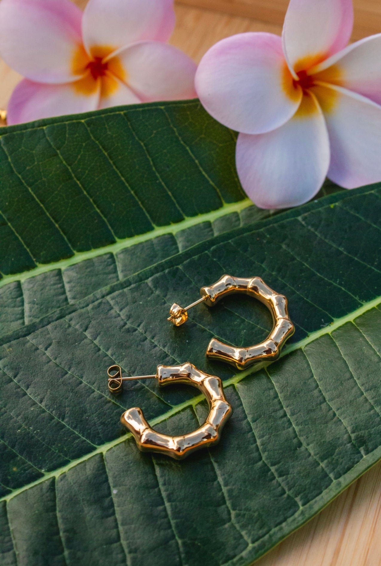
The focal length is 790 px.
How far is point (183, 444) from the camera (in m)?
0.161
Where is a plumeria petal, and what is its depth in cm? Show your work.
Location: (286, 160)
Endpoints: (252, 200), (322, 114)
Apparent size = sqrt((322 - 252)^2 + (200 - 114)^2) = 111 px
Real size ≈ 2.7 cm
Depth = focal length * real size / apparent size = 790 * 2.7 / 111 = 19.2 cm
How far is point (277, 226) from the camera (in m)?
0.185
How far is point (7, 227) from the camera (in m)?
0.181
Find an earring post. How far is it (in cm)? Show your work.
Location: (132, 378)
Endpoints: (108, 379), (155, 376)
Apparent size = sqrt((155 - 108)^2 + (379 - 376)^2) = 47 px
Real size ≈ 1.0 cm
Depth = focal length * real size / apparent size = 790 * 1.0 / 47 = 16.8 cm
